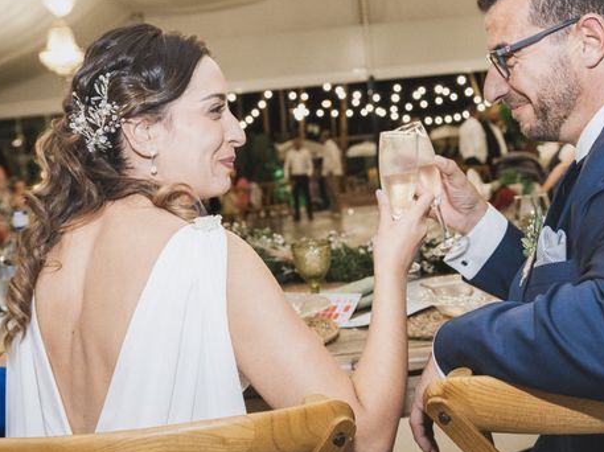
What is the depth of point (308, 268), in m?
2.258
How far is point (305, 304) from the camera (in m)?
2.031
